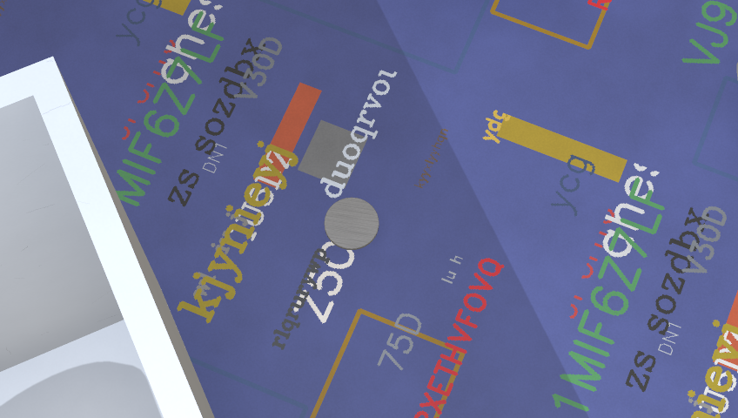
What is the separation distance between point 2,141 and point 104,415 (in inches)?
7.92

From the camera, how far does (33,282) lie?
0.538 metres

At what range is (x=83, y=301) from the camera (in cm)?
57.7

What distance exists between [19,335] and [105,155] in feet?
0.334

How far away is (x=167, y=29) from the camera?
2.192ft

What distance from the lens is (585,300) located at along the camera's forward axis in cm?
62.2

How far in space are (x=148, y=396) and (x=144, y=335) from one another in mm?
222

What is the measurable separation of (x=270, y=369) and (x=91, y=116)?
0.470 feet

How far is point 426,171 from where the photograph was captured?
0.643 meters

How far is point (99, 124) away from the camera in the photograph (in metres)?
0.651

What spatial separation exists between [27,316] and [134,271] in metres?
0.185

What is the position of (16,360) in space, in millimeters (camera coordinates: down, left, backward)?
(63, 147, -606)

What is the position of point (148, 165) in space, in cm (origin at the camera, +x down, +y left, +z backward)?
(-1.9, 9.8, -64.4)

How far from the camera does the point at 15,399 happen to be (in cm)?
60.5

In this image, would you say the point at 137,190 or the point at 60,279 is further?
the point at 137,190

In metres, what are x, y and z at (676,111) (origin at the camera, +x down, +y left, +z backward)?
(-0.044, -0.138, -0.653)

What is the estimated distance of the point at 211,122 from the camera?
65.2cm

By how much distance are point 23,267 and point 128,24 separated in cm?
18.2

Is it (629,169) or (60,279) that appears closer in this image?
(60,279)

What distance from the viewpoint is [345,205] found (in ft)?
2.085
